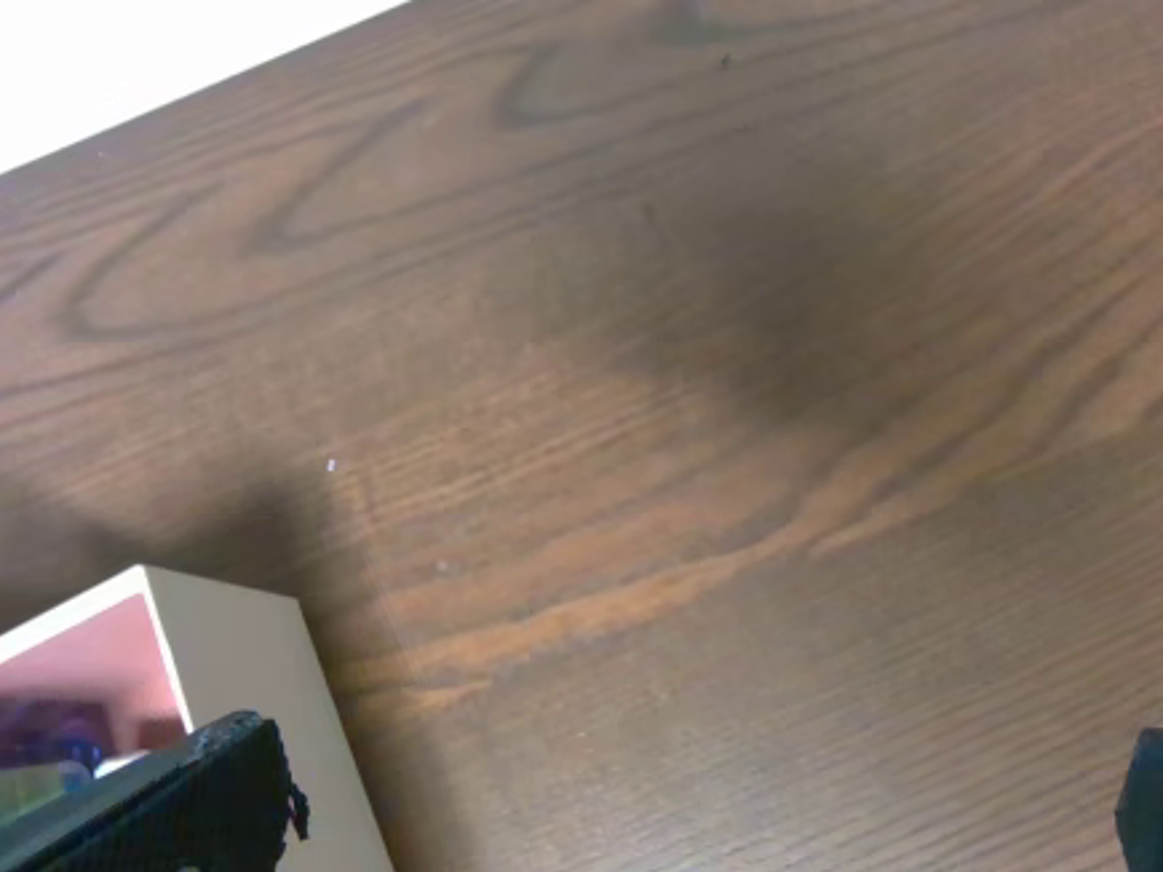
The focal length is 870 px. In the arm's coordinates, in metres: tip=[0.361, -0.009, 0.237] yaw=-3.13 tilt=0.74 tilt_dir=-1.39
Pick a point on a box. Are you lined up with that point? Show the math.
Box: at (169, 645)
Going straight down, the gripper lands at: (792, 761)
Offset right in the picture ≈ -0.193 m
Offset up in the picture ≈ 0.034 m
Picture right, in the arm's axes = (cos(yaw), sin(yaw)) = (cos(-3.13), sin(-3.13)) = (-1.000, -0.012)
Picture up, in the arm's axes = (-sin(yaw), cos(yaw)) = (0.012, -1.000)
Move = offset right × picture right + offset up × picture up = -0.193 × (-1.000, -0.012) + 0.034 × (0.012, -1.000) = (0.193, -0.032) m
New position = tip + move = (0.361, -0.009) + (0.193, -0.032) = (0.554, -0.041) m
Length of the move = √(0.193² + (-0.032)²) = 0.196 m
Lined up (within 0.02 m)? 0.196 ≥ 0.02, so no
